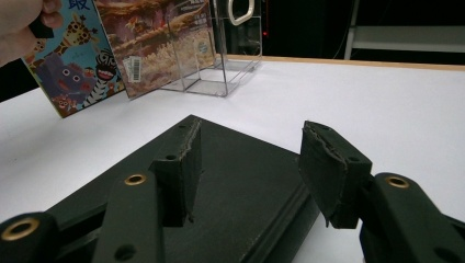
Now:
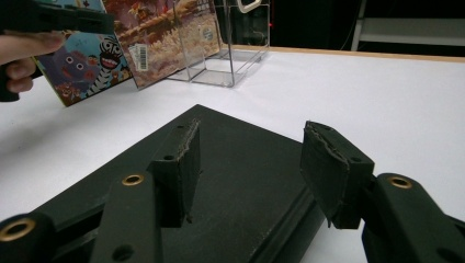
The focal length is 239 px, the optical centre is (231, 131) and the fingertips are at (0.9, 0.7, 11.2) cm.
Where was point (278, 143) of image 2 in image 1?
[268, 151]
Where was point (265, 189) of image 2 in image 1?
[255, 196]
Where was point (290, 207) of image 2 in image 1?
[278, 213]
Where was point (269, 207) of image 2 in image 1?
[258, 214]
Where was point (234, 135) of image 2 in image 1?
[225, 144]
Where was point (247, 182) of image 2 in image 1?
[237, 190]
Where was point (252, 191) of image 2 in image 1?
[242, 198]
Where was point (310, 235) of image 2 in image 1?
[298, 239]
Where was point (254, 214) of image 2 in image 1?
[244, 220]
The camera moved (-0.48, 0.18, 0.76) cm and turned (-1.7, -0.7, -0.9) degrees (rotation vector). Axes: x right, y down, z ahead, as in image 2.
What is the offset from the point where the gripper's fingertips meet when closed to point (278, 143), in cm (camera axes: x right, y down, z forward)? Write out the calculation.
In image 1: (268, 151)
Lens distortion: small
Corrected for the turn = (268, 151) rotated by (1.7, 0.7, 0.9) degrees = (271, 145)
Shift in x = 271 - 278 = -7 px, too small to triangulate
Depth ≈ 18.4 cm
Right of the camera = (x - centre x) × depth / focal length = (278 - 231) × 18.4 / 239 = 3.6 cm
Down from the camera = (y - centre y) × depth / focal length = (143 - 131) × 18.4 / 239 = 0.9 cm
Offset = (right, down, depth) - fingertips = (3.6, 0.9, 18.4) - (0.9, 0.7, 11.2) = (2.7, 0.2, 7.2) cm
Is that point where the fingertips would close? no
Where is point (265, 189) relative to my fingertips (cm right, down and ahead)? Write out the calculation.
In image 1: (255, 196)
Lens distortion: small
Corrected for the turn = (255, 196) rotated by (1.7, 0.7, 0.9) degrees = (257, 189)
Shift in x = 257 - 265 = -8 px, too small to triangulate
Depth ≈ 15.1 cm
Right of the camera = (x - centre x) × depth / focal length = (265 - 231) × 15.1 / 239 = 2.1 cm
Down from the camera = (y - centre y) × depth / focal length = (189 - 131) × 15.1 / 239 = 3.7 cm
Offset = (right, down, depth) - fingertips = (2.1, 3.7, 15.1) - (0.9, 0.7, 11.2) = (1.2, 3.0, 3.9) cm
Is that point where the fingertips would close? no
